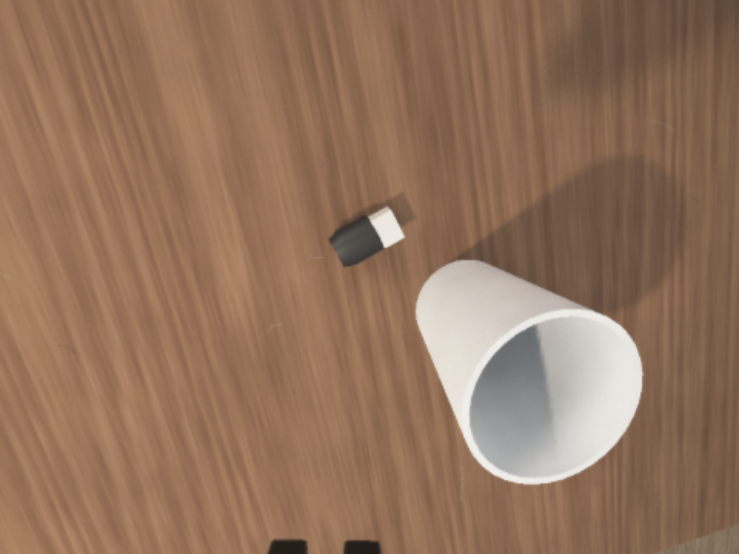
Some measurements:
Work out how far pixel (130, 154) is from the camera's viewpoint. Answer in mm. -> About 287 mm
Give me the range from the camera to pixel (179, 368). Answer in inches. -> About 12.8 in
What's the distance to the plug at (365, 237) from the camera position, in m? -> About 0.305 m
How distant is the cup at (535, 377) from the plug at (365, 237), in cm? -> About 11.3 cm
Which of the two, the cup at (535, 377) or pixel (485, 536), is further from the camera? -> Pixel (485, 536)
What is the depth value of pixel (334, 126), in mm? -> About 302 mm
